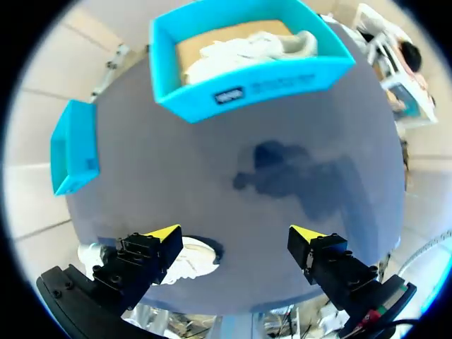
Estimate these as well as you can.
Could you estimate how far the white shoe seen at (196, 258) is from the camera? 284 millimeters
